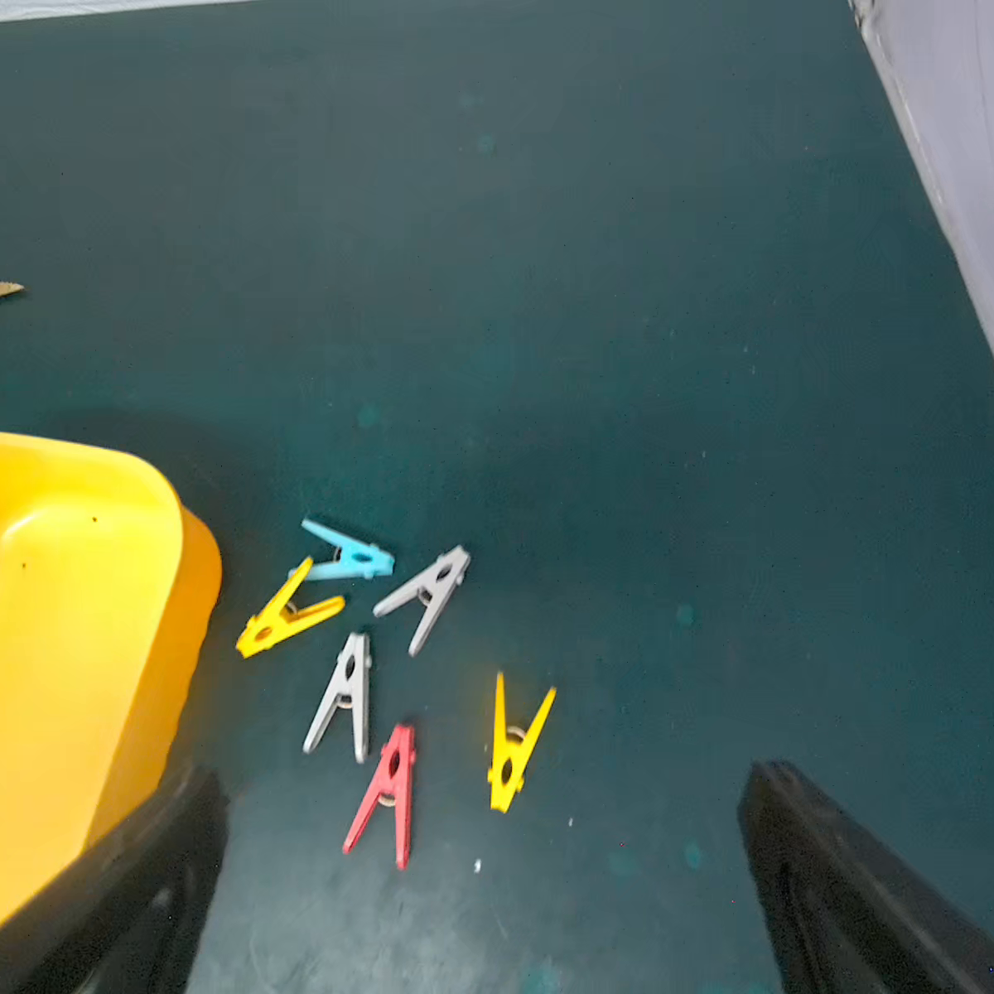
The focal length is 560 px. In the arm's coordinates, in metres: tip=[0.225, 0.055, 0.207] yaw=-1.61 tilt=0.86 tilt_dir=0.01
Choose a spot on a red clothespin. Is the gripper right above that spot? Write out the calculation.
Red clothespin: at (393, 778)
Going straight down, the gripper lands at: (490, 766)
Offset right in the picture: about -0.048 m
Offset up in the picture: about -0.006 m
Picture right, in the arm's axes = (cos(yaw), sin(yaw)) = (cos(-1.61), sin(-1.61)) = (-0.039, -0.999)
Picture up, in the arm's axes = (-sin(yaw), cos(yaw)) = (0.999, -0.039)
Move = offset right * picture right + offset up * picture up = -0.048 * (-0.039, -0.999) + (-0.006) * (0.999, -0.039) = (-0.004, 0.048) m
Goal = tip + move = (0.225, 0.055) + (-0.004, 0.048) = (0.221, 0.103) m
Distance to move = sqrt((-0.004)^2 + 0.048^2) = 0.048 m
Lined up (within 0.02 m)? 0.048 >= 0.02, so no
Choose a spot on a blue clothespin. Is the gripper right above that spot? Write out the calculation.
Blue clothespin: at (366, 561)
Going straight down, the gripper lands at: (490, 766)
Offset right in the picture: about -0.069 m
Offset up in the picture: about 0.097 m
Picture right, in the arm's axes = (cos(yaw), sin(yaw)) = (cos(-1.61), sin(-1.61)) = (-0.039, -0.999)
Picture up, in the arm's axes = (-sin(yaw), cos(yaw)) = (0.999, -0.039)
Move = offset right * picture right + offset up * picture up = -0.069 * (-0.039, -0.999) + 0.097 * (0.999, -0.039) = (0.100, 0.065) m
Goal = tip + move = (0.225, 0.055) + (0.100, 0.065) = (0.325, 0.120) m
Distance to move = sqrt(0.100^2 + 0.065^2) = 0.119 m
Lined up (within 0.02 m)? 0.119 >= 0.02, so no
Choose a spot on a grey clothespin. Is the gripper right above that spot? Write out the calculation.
Grey clothespin: at (437, 581)
Going straight down, the gripper lands at: (490, 766)
Offset right in the picture: about -0.028 m
Offset up in the picture: about 0.086 m
Picture right, in the arm's axes = (cos(yaw), sin(yaw)) = (cos(-1.61), sin(-1.61)) = (-0.039, -0.999)
Picture up, in the arm's axes = (-sin(yaw), cos(yaw)) = (0.999, -0.039)
Move = offset right * picture right + offset up * picture up = -0.028 * (-0.039, -0.999) + 0.086 * (0.999, -0.039) = (0.087, 0.025) m
Goal = tip + move = (0.225, 0.055) + (0.087, 0.025) = (0.312, 0.080) m
Distance to move = sqrt(0.087^2 + 0.025^2) = 0.091 m
Lined up (within 0.02 m)? 0.091 >= 0.02, so no
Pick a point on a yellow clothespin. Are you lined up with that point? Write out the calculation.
Yellow clothespin: at (277, 623)
Going straight down, the gripper lands at: (490, 766)
Offset right in the picture: about -0.116 m
Offset up in the picture: about 0.065 m
Picture right, in the arm's axes = (cos(yaw), sin(yaw)) = (cos(-1.61), sin(-1.61)) = (-0.039, -0.999)
Picture up, in the arm's axes = (-sin(yaw), cos(yaw)) = (0.999, -0.039)
Move = offset right * picture right + offset up * picture up = -0.116 * (-0.039, -0.999) + 0.065 * (0.999, -0.039) = (0.069, 0.113) m
Goal = tip + move = (0.225, 0.055) + (0.069, 0.113) = (0.294, 0.168) m
Distance to move = sqrt(0.069^2 + 0.113^2) = 0.132 m
Lined up (within 0.02 m)? 0.132 >= 0.02, so no
